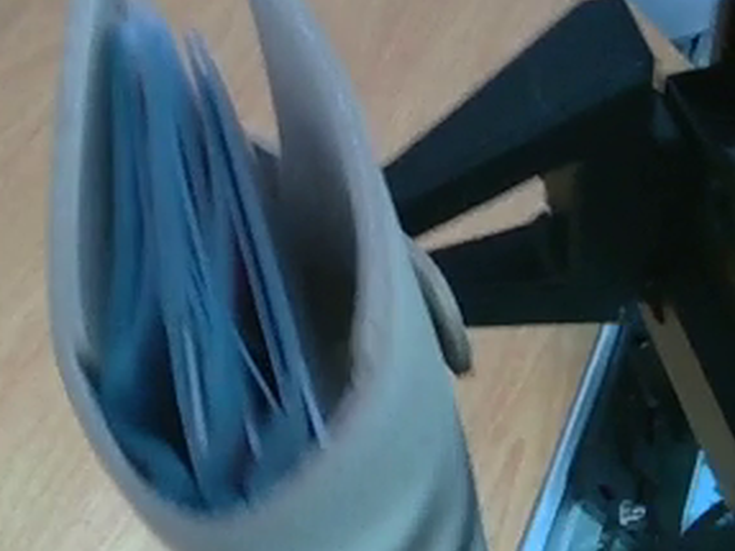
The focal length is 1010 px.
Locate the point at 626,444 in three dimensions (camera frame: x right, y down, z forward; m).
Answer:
(0.137, 0.088, 0.562)

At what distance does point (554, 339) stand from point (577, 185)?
1.362 ft

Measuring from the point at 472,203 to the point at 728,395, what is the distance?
0.169 ft

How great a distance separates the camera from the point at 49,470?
39.0 cm

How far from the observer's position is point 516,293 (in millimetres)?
190

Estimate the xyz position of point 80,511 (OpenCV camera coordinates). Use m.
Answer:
(-0.111, 0.090, 0.392)

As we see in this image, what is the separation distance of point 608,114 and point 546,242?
0.139 ft

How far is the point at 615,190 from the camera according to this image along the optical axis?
0.557 ft

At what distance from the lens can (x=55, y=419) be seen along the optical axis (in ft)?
1.300

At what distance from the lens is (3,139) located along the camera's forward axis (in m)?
0.414

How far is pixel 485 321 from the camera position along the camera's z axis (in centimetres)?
19.3

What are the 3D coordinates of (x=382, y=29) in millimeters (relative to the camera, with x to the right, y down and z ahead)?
(9, -142, 569)

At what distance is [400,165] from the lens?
16.4 cm

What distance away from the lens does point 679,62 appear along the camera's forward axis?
74.5 cm

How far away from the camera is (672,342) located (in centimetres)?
18.7

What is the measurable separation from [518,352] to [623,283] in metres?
0.368

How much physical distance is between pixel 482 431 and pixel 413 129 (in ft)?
0.546
